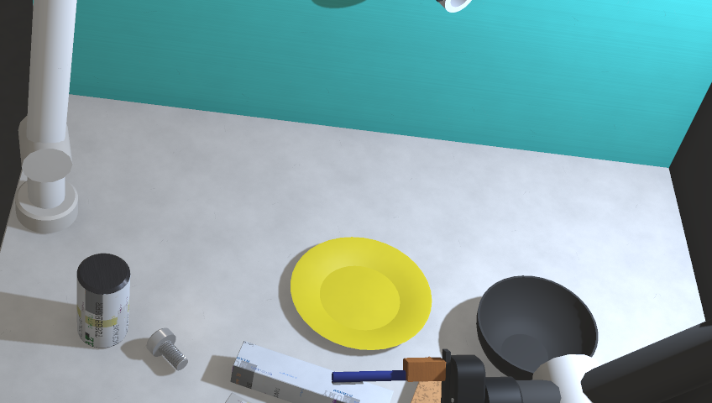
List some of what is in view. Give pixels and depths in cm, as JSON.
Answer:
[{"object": "bowl", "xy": [532, 325], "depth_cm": 172.3}, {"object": "bolt", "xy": [166, 348], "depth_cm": 157.4}]

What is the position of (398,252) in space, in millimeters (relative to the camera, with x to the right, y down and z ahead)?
(62, 74, 1765)

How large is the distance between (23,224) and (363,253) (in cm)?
48.1

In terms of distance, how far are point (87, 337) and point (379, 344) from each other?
1.272 ft

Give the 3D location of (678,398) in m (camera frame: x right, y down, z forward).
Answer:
(0.352, 0.215, 1.323)

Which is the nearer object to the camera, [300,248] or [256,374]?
[256,374]

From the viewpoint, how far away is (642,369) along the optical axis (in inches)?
50.54

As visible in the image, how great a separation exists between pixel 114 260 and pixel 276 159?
1.348ft

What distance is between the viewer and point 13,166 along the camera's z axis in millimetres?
3049

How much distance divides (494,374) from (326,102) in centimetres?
52.0

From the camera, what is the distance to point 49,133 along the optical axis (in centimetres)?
158.6

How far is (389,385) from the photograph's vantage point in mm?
1624

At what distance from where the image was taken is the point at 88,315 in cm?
153.9

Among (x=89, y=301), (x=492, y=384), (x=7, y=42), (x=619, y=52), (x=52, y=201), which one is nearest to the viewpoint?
(x=492, y=384)

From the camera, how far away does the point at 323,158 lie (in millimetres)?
1897

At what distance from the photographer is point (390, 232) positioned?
181.4cm

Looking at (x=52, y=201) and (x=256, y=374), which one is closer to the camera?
(x=256, y=374)

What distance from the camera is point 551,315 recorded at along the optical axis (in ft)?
5.637
